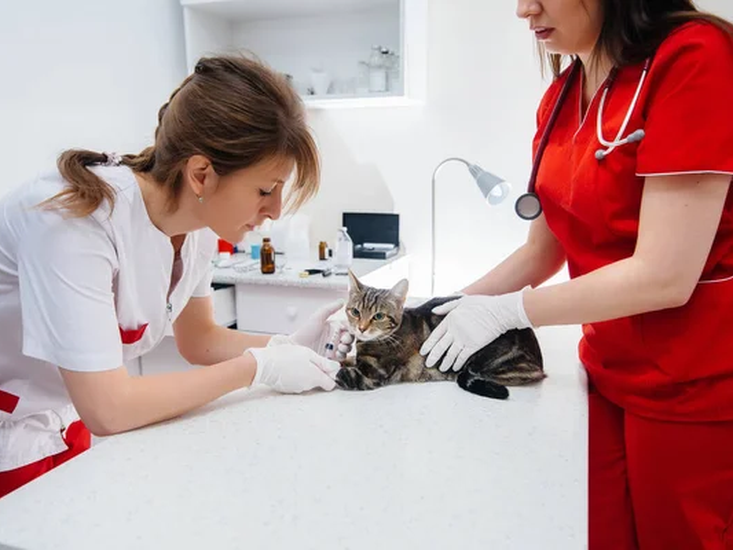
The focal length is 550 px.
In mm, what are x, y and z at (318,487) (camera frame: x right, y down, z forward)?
(-58, 257, 662)

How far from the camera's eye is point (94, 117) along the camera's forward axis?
2289 millimetres

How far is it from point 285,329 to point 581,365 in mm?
1332

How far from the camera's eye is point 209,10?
256 centimetres

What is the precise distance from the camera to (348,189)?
8.92 ft

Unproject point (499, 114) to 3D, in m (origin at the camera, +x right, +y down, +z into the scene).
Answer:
(0.59, -0.70, 2.41)

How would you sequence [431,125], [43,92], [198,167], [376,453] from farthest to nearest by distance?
[431,125], [43,92], [198,167], [376,453]

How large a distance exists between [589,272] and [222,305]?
158 cm

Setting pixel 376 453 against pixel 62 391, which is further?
pixel 62 391

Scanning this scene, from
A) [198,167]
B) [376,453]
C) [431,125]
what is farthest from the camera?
[431,125]

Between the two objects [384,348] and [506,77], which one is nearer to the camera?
[384,348]

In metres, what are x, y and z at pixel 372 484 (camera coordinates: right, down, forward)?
(0.01, 0.26, 0.67)

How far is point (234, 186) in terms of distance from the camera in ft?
3.17

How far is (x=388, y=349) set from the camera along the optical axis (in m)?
1.07

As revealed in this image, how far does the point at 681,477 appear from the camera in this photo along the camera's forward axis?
91cm

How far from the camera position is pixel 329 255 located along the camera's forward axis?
2.63m

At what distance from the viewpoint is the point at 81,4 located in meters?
2.18

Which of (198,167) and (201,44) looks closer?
(198,167)

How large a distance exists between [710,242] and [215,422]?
0.80m

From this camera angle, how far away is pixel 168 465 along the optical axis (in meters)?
0.72

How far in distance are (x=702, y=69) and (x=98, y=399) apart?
3.31 feet

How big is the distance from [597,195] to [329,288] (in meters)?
1.28

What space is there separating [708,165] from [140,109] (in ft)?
7.91
